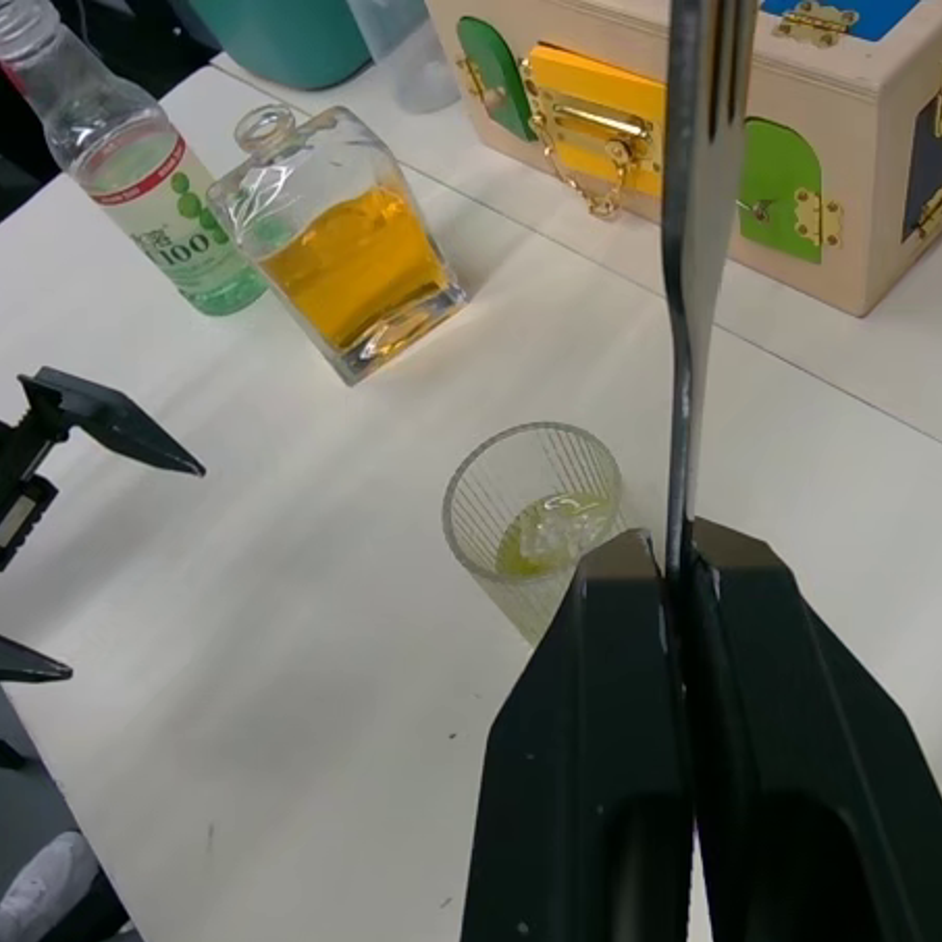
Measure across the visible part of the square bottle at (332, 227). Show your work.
Physical size ≈ 8.6 cm
Edge pixels: (266, 277), (403, 175)
Apparent size = √((403 − 266)² + (277 − 175)²) = 171 px
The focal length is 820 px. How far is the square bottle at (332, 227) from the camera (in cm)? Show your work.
Depth = focal length × physical size ÷ apparent size = 820 × 8.6 ÷ 171 = 41.2 cm
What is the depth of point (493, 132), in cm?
53.7
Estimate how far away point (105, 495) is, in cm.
46.7
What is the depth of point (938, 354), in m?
0.393
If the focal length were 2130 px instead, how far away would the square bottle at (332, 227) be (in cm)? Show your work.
Depth = focal length × physical size ÷ apparent size = 2130 × 8.6 ÷ 171 = 107.1 cm
